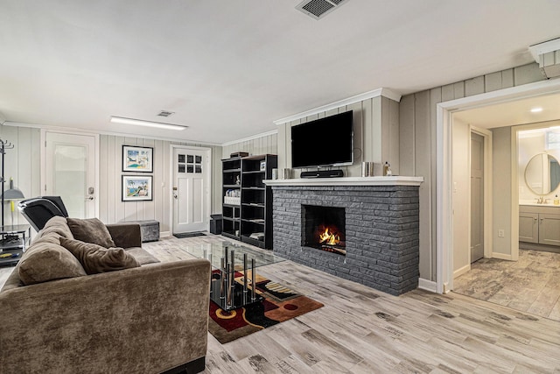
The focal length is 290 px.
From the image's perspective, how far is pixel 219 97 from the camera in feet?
12.0

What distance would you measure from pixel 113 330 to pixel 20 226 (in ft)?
14.3

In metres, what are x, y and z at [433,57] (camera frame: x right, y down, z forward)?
(1.33, -1.13, 2.48)

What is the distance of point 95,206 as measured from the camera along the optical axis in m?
5.86

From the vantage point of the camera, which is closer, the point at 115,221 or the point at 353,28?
the point at 353,28

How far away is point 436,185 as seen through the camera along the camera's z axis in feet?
10.5

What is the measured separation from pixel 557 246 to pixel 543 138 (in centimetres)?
205

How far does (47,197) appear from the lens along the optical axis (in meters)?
4.03

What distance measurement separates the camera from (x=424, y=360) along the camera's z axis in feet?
6.43

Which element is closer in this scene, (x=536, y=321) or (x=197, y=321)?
(x=197, y=321)

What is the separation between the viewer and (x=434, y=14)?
1863 millimetres

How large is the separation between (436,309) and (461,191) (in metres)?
1.83

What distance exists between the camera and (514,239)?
179 inches

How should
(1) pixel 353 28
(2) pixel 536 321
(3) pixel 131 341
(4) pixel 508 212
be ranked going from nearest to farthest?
(3) pixel 131 341
(1) pixel 353 28
(2) pixel 536 321
(4) pixel 508 212

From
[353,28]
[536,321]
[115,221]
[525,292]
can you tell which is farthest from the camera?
[115,221]

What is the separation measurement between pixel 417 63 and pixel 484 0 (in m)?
0.89

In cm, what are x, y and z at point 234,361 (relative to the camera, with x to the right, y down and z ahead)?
(-31, 119, 195)

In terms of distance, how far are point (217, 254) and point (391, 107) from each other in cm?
269

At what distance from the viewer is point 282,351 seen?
2.06 metres

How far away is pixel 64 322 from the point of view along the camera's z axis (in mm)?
1367

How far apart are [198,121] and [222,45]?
9.37ft

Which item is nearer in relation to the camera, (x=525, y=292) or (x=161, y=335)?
(x=161, y=335)

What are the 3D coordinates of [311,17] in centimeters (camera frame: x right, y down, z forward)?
(21, -113, 190)
